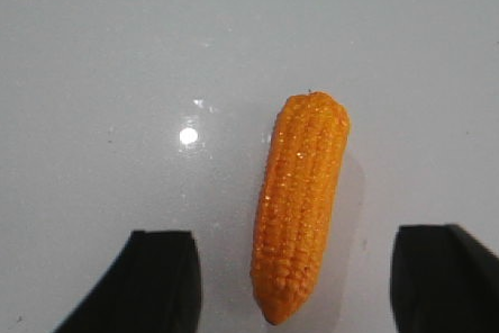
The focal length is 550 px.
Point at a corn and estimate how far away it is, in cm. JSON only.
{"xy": [310, 134], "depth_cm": 32.1}
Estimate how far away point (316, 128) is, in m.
0.323
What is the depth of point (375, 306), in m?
0.309
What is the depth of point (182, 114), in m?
0.383
